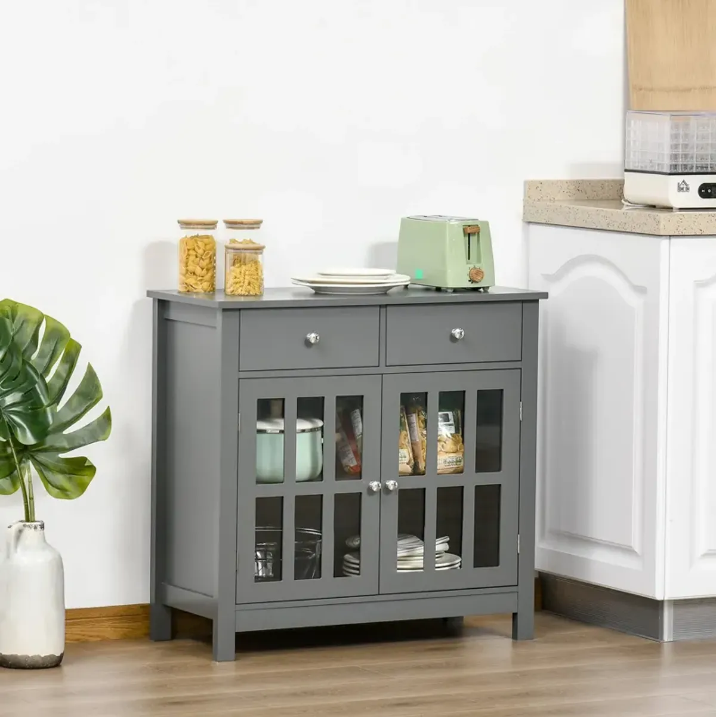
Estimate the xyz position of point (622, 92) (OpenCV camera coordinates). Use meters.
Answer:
(0.68, -0.69, 6.58)

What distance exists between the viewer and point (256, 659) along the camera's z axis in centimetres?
558

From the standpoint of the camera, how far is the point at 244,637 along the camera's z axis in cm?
588

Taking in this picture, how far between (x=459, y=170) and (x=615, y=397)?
74 centimetres

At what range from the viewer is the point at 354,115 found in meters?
6.12

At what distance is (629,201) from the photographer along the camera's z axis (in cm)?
616

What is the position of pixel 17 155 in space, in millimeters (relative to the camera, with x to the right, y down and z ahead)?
(-752, -448, 5619)

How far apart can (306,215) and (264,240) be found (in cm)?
13

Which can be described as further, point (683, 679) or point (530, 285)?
point (530, 285)

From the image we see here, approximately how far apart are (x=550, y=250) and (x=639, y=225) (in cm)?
55

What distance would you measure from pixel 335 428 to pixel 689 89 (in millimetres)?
1551

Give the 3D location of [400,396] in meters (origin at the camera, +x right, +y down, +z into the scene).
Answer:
(0.10, 0.08, 5.67)

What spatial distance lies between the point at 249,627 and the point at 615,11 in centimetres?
200

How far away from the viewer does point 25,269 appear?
567 cm

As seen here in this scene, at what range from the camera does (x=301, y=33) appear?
19.7ft

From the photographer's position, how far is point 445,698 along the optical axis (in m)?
5.12

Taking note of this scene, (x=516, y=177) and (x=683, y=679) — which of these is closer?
(x=683, y=679)

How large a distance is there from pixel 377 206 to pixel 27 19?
1058 mm

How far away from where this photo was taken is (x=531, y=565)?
5.89 metres

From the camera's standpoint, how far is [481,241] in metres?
5.85
